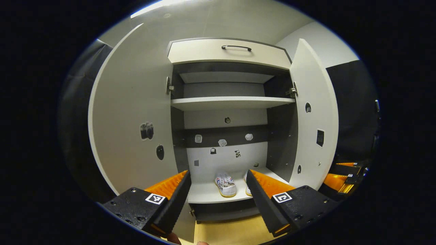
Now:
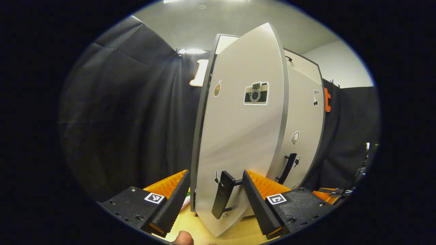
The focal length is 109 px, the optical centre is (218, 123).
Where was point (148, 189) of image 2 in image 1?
on the gripper
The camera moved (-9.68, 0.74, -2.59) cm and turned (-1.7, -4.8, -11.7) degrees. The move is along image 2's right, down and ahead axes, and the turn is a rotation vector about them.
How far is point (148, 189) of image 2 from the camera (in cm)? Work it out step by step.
Same point in image 1: it moves with the camera, so can't triangulate
Estimated depth ≈ 7.1 cm
